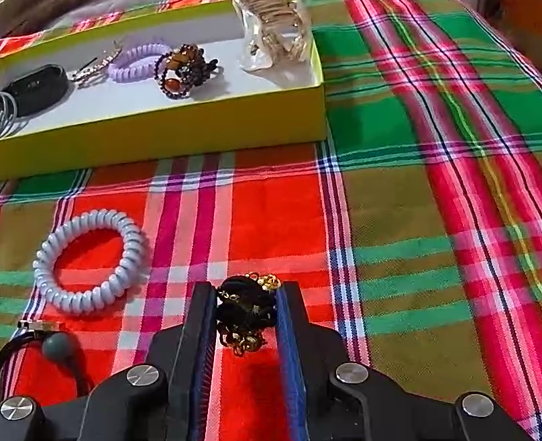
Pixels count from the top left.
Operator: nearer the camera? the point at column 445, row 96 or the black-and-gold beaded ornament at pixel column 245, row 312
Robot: the black-and-gold beaded ornament at pixel column 245, row 312
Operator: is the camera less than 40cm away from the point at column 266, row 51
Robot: yes
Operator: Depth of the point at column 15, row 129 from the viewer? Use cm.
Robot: 26.0cm
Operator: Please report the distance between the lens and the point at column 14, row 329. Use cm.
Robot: 15.3cm
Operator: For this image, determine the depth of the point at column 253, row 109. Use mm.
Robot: 194mm
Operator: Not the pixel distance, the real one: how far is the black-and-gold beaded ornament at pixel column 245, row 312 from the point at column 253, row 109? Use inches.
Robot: 4.4in
